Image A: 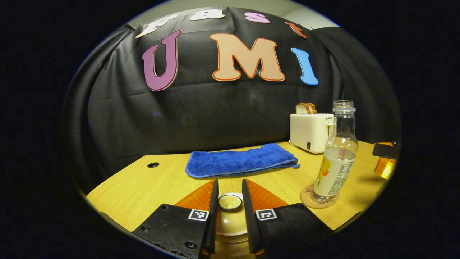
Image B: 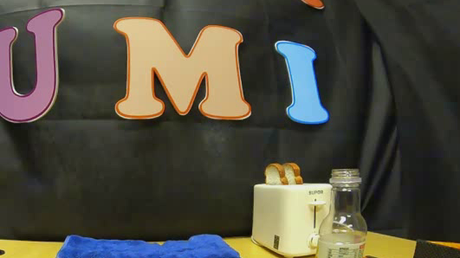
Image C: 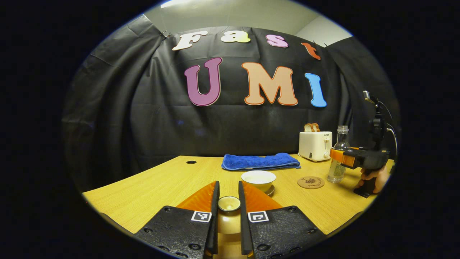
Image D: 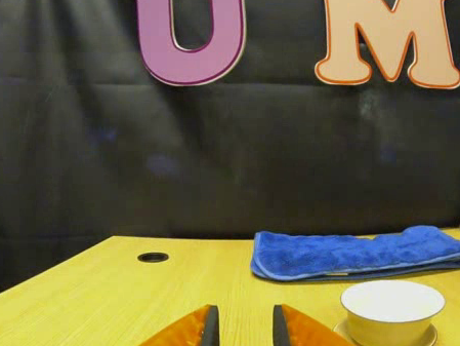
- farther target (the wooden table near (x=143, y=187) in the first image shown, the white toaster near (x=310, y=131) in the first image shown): The white toaster
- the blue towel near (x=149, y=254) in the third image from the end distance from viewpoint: 397 millimetres
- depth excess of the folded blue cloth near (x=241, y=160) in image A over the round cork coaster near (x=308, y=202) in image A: 178 millimetres
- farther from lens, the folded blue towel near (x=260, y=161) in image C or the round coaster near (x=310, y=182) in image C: The folded blue towel
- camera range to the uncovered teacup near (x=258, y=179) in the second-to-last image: 255 millimetres
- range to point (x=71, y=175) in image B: 560 millimetres
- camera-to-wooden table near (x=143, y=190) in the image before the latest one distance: 209 millimetres
